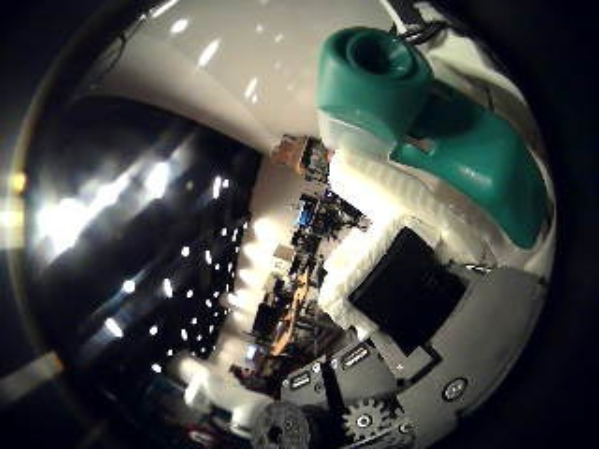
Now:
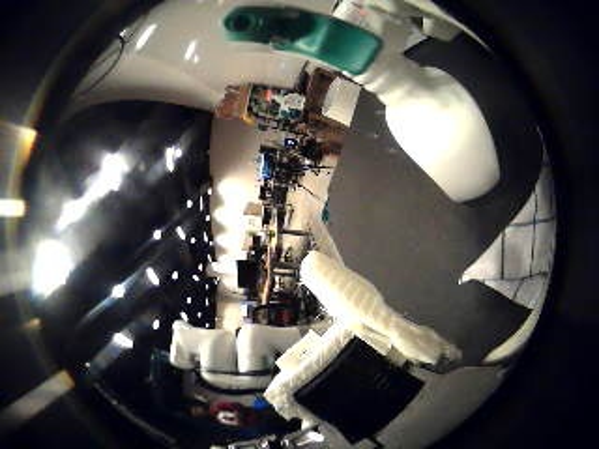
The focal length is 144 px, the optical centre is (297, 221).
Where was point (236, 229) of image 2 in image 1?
[262, 268]
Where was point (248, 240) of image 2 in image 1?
[270, 282]
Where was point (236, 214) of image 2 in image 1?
[266, 254]
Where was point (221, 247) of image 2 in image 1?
[242, 281]
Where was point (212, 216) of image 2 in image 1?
[241, 249]
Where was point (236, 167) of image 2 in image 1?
[277, 210]
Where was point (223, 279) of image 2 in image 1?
[234, 312]
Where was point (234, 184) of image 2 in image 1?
[271, 225]
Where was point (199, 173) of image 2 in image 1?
[240, 207]
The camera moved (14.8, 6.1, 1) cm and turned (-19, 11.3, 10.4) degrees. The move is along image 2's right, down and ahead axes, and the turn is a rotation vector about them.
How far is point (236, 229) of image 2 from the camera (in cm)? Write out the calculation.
In image 1: (262, 268)
Lens distortion: small
Corrected for the turn = (262, 268) rotated by (19, -11.3, -10.4) degrees = (238, 228)
Shift in x = 238 - 236 = 2 px, too small to triangulate
Depth by eye ≈ 624.6 cm
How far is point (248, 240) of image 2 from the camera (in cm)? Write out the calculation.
In image 1: (270, 282)
Lens distortion: small
Corrected for the turn = (270, 282) rotated by (19, -11.3, -10.4) degrees = (250, 239)
Shift in x = 250 - 248 = 2 px, too small to triangulate
Depth by eye ≈ 606.6 cm
